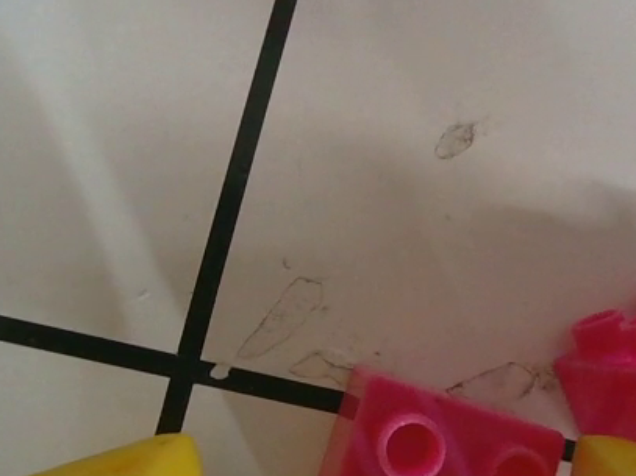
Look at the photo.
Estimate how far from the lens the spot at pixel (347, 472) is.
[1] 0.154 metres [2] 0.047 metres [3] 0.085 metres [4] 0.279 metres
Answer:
3
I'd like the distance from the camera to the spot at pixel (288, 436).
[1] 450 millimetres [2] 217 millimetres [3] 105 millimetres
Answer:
3
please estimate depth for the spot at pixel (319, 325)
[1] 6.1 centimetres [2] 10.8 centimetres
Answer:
2
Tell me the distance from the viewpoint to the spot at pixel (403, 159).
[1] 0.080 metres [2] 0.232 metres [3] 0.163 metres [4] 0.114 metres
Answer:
4
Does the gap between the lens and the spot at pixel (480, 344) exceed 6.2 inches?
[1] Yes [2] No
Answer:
2
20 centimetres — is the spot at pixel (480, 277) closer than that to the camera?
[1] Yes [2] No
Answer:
1
